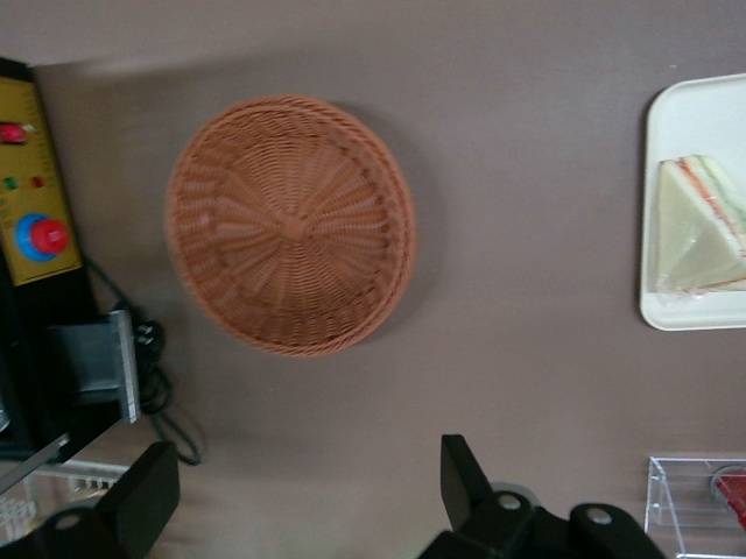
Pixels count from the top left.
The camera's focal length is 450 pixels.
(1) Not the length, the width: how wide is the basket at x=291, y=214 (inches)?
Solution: 11.4
